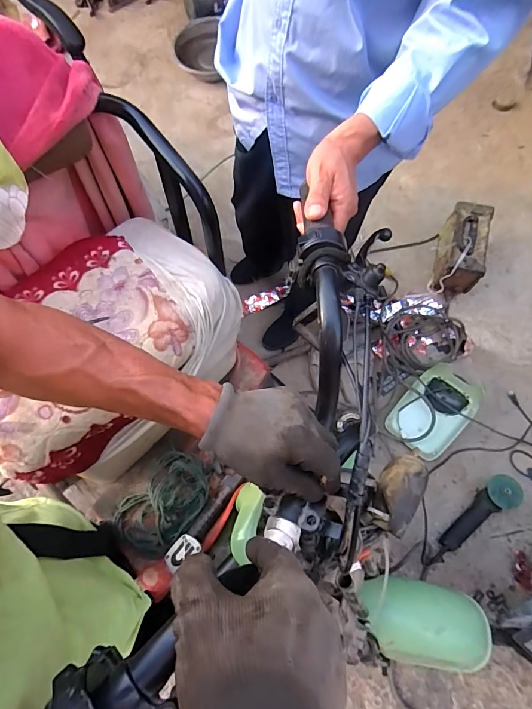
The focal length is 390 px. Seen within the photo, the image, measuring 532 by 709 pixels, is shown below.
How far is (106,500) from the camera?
3.197ft

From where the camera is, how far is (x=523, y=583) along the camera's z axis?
1.198 m

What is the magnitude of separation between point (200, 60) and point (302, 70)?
1773 mm

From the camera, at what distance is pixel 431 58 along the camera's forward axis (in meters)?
0.474

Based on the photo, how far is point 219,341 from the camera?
856mm

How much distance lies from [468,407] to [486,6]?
1.151 meters

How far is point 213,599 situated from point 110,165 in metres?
0.840

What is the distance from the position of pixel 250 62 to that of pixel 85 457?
766 mm

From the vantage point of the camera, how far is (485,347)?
1.545 m

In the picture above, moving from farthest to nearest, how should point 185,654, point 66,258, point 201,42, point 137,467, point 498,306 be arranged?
point 201,42, point 498,306, point 137,467, point 66,258, point 185,654

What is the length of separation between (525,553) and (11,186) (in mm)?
1638

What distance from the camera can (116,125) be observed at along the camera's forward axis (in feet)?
2.470

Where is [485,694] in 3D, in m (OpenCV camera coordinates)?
(0.598, 0.932, 1.092)

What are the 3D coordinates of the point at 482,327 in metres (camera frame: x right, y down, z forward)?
(0.842, -0.106, 1.561)

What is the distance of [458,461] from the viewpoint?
4.523 feet

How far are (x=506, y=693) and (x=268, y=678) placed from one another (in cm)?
136.3

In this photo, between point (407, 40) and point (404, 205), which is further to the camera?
point (404, 205)

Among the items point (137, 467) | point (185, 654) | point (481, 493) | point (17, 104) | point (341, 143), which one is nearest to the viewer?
point (185, 654)

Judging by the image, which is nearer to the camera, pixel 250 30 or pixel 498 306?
pixel 250 30

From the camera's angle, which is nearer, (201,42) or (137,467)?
(137,467)

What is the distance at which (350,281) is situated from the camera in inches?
16.06

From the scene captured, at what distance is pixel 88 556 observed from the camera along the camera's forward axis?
49.0 cm

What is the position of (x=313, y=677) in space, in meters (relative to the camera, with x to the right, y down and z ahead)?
(0.023, 0.161, 0.197)
